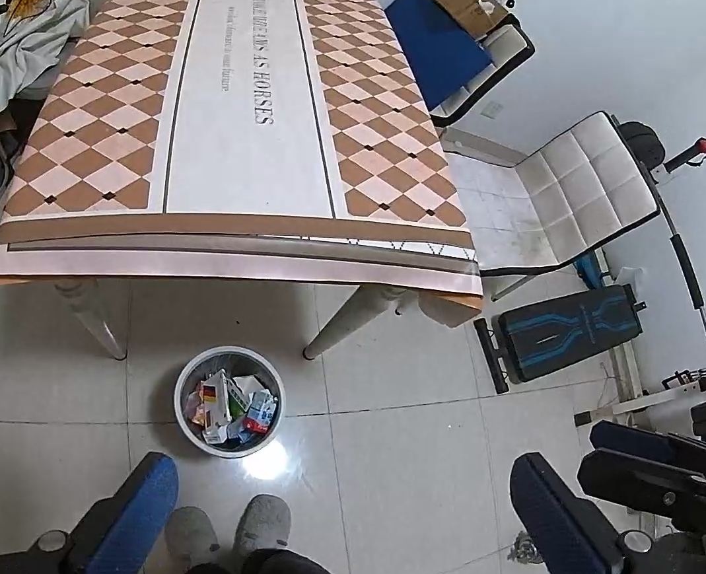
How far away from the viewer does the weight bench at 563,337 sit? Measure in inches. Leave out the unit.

56.9

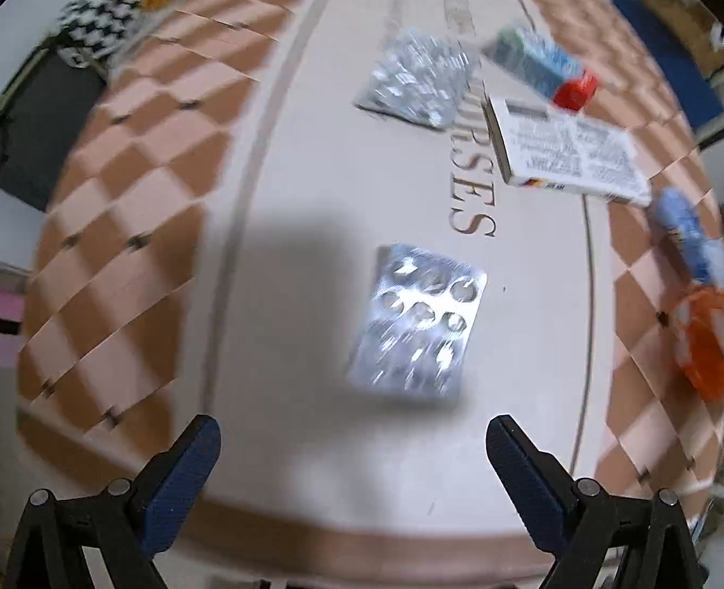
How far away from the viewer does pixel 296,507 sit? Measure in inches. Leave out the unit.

6.9

